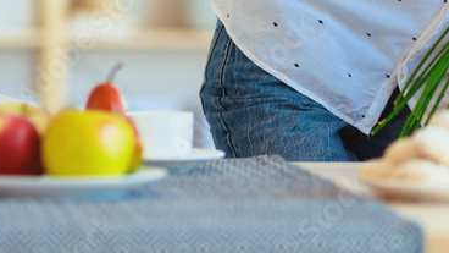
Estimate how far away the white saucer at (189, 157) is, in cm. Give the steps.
Opposite edges: (143, 161), (224, 151)
Real size: about 7.7 cm
Apparent size = sqrt((224 - 143)^2 + (161 - 151)^2) = 82 px
Focal length: about 2380 px
Depth = focal length * real size / apparent size = 2380 * 7.7 / 82 = 223.5 cm
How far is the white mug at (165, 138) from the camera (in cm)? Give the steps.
Opposite edges: (128, 115), (193, 115)
Real size: about 6.2 cm
Apparent size = 193 - 128 = 65 px
Depth = focal length * real size / apparent size = 2380 * 6.2 / 65 = 227.0 cm
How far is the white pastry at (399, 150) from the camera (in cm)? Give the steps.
Opposite edges: (383, 157), (418, 147)
Real size: about 3.2 cm
Apparent size = sqrt((418 - 383)^2 + (157 - 147)^2) = 36 px
Depth = focal length * real size / apparent size = 2380 * 3.2 / 36 = 211.6 cm
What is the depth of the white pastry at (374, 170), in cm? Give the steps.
Opposite edges: (357, 171), (394, 168)
Real size: about 3.3 cm
Apparent size = sqrt((394 - 357)^2 + (171 - 168)^2) = 37 px
Depth = focal length * real size / apparent size = 2380 * 3.3 / 37 = 212.3 cm
